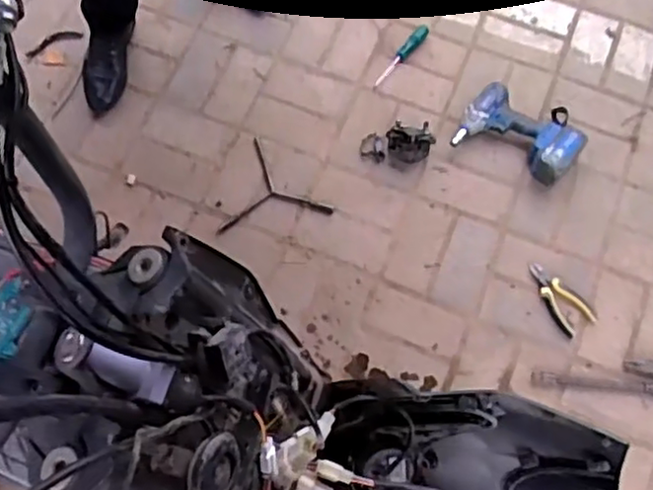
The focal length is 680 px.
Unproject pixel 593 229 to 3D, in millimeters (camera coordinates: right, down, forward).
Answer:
(556, -32, 1408)

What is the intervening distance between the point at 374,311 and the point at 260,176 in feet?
1.226

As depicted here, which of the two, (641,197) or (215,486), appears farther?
(641,197)

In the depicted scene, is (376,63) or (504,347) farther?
(376,63)

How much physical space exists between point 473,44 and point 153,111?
73.2 cm

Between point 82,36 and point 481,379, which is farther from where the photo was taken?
point 82,36

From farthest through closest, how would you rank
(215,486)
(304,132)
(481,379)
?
(304,132) → (481,379) → (215,486)

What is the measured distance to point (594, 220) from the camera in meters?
1.410

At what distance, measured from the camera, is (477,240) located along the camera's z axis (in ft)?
4.582

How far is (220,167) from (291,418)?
807 millimetres

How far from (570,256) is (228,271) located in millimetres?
962

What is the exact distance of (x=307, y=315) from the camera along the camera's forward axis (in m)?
1.365

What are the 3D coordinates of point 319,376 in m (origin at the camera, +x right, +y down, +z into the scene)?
(-0.008, 0.148, 0.759)

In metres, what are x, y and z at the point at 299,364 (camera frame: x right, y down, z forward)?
(-0.030, 0.130, 0.741)

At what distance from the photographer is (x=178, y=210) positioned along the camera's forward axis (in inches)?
55.74

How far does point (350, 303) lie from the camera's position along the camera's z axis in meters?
1.362

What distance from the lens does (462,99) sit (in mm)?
1509

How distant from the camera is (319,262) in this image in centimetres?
139.4

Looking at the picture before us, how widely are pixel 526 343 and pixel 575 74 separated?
2.018 feet

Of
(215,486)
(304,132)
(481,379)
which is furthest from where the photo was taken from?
(304,132)

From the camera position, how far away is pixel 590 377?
1.335 meters

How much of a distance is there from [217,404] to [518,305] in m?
0.914

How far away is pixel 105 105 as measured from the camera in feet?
4.855
